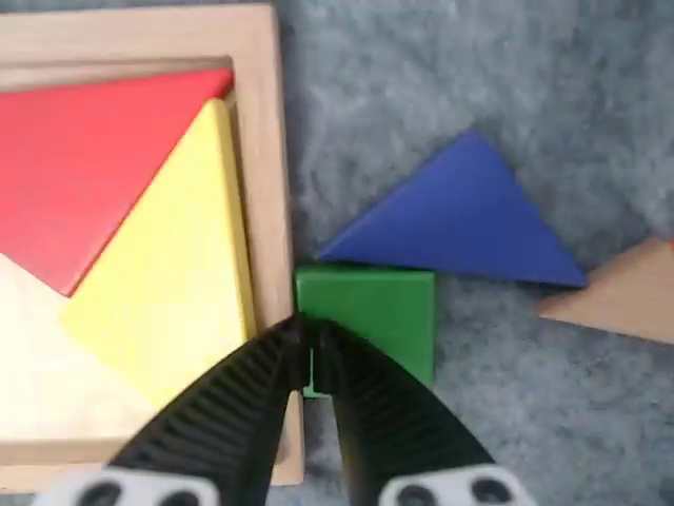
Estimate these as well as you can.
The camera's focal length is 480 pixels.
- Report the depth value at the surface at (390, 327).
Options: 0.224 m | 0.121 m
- 0.121 m
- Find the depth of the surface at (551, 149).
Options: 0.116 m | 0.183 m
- 0.116 m
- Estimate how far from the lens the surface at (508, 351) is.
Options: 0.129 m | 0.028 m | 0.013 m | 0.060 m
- 0.129 m
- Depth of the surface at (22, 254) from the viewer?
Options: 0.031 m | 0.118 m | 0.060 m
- 0.118 m
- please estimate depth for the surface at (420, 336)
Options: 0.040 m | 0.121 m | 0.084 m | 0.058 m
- 0.121 m
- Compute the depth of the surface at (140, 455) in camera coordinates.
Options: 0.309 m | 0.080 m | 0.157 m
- 0.080 m
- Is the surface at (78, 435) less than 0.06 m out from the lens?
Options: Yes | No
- No
